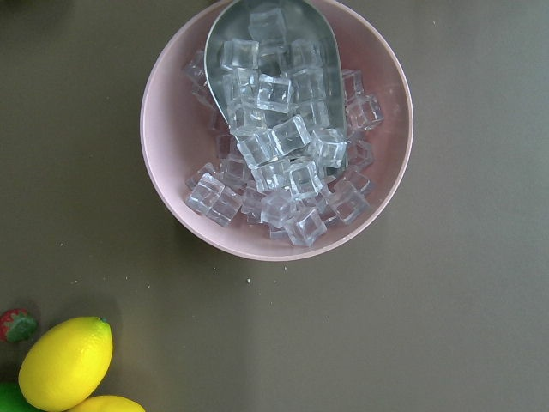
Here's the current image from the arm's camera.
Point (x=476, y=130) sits 379 mm from the camera.
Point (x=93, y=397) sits 362 mm from the camera.
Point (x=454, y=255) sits 378 mm from the camera.
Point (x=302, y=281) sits 385 mm from the camera.
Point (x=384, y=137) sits 327 mm from the camera.
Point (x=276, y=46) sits 301 mm from the camera.
